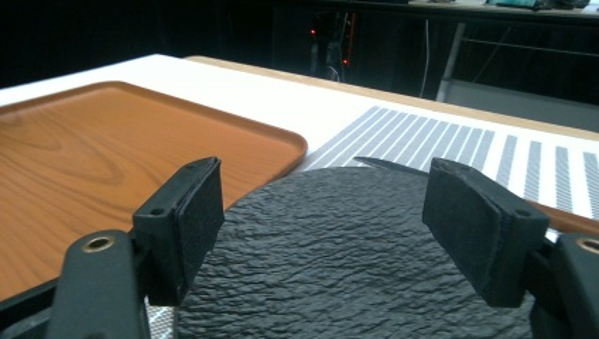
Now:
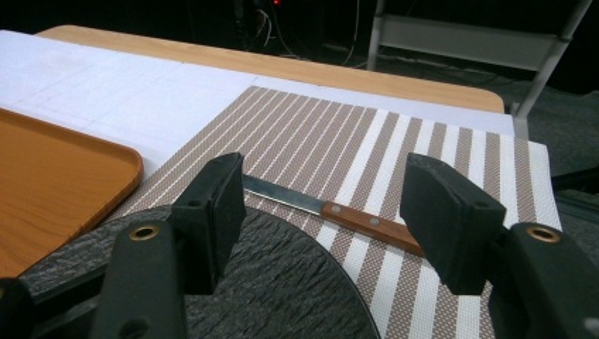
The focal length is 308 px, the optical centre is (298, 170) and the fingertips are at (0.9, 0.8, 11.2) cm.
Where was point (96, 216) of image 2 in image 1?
[277, 174]
